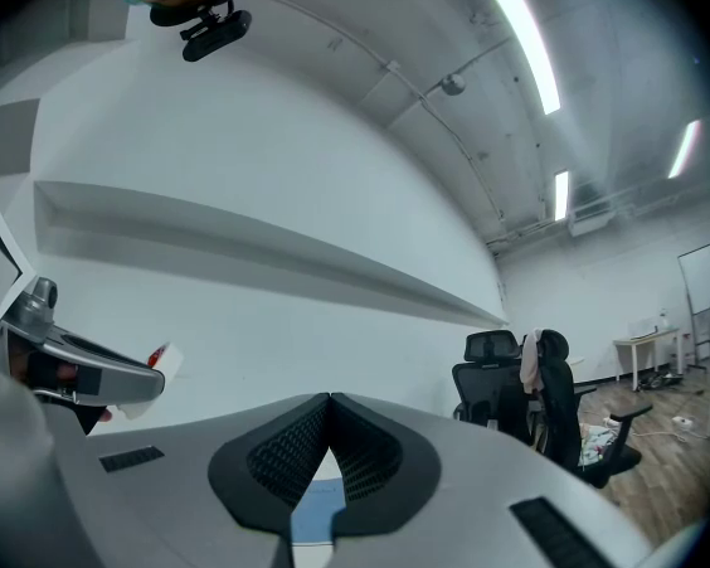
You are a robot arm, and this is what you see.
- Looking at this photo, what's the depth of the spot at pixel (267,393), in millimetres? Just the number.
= 495
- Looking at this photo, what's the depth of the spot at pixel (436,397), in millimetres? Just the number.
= 1120
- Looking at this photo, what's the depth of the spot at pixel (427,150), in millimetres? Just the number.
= 1818
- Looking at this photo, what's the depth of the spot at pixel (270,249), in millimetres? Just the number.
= 628
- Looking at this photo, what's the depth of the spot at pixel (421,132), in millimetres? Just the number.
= 1621
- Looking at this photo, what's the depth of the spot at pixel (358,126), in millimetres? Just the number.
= 1127
